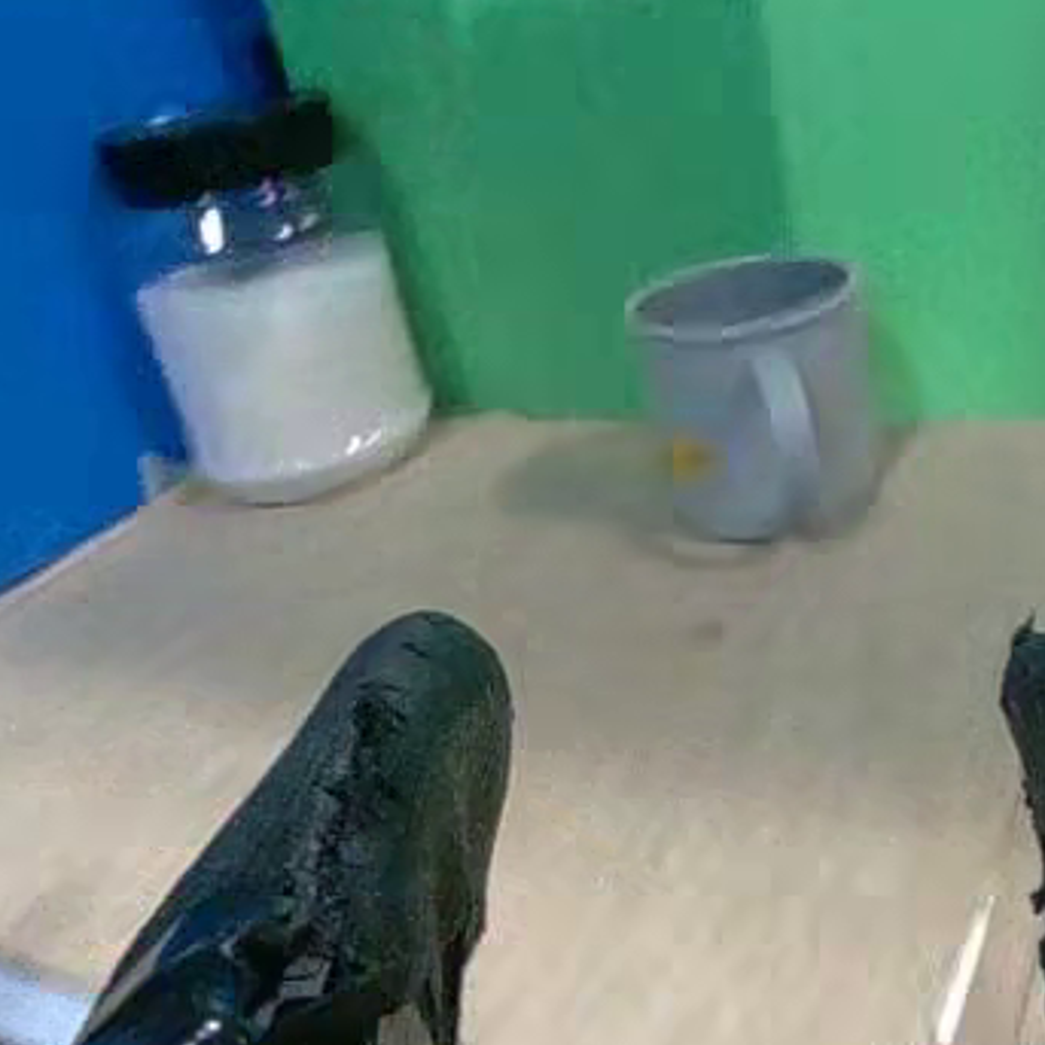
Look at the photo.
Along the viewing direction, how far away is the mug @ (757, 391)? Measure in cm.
approximately 40.8 cm
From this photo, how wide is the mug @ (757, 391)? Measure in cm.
approximately 7.8 cm
